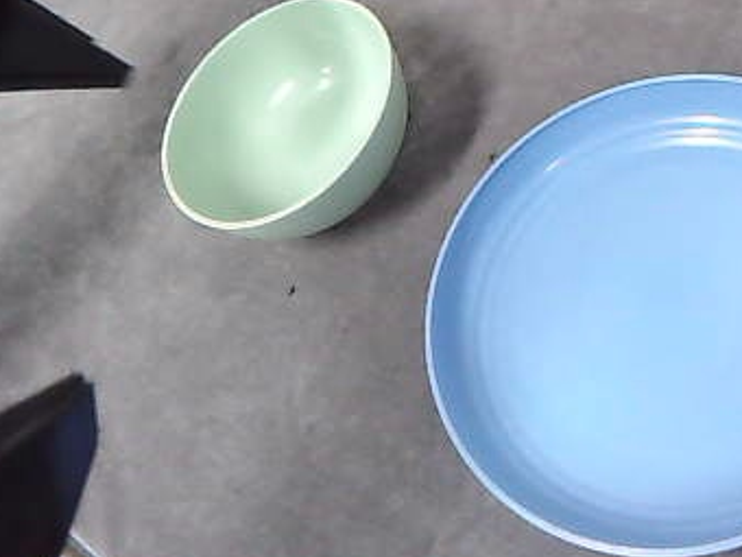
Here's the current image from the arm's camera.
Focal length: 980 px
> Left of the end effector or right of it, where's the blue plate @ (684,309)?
Right.
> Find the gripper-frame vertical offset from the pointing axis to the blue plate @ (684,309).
Down by 126 mm.
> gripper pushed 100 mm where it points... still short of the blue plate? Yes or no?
Yes.
